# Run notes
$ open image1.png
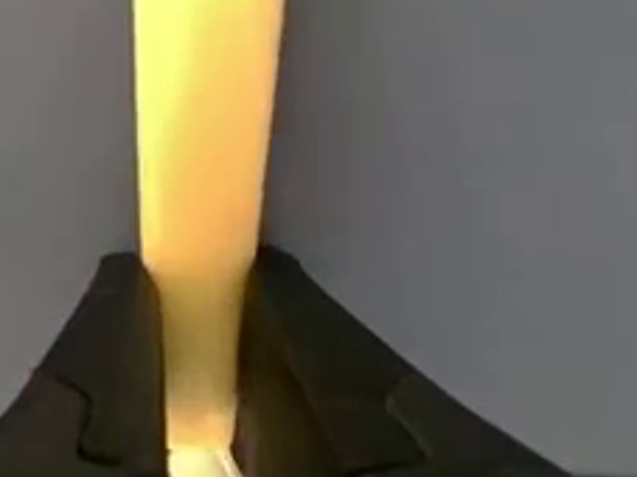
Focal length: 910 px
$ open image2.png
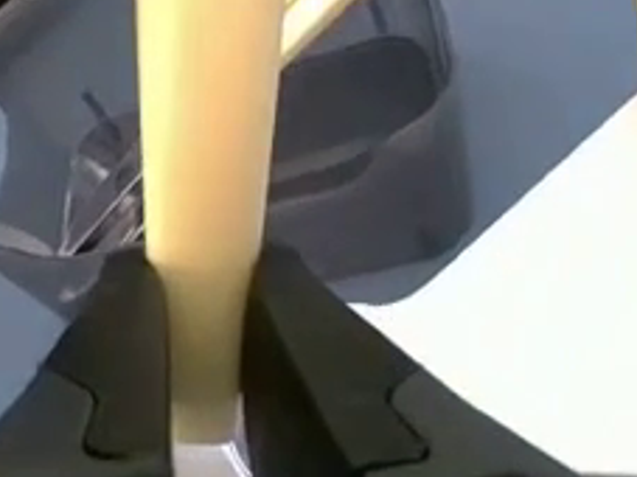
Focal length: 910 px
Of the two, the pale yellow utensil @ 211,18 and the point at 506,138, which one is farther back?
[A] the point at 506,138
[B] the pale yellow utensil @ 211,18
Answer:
[A] the point at 506,138
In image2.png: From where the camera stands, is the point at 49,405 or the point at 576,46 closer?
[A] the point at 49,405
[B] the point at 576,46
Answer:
[A] the point at 49,405
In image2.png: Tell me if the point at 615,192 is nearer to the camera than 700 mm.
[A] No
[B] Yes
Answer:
[B] Yes
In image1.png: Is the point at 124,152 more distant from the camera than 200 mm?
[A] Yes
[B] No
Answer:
[B] No
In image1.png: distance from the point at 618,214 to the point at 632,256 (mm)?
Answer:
5 mm
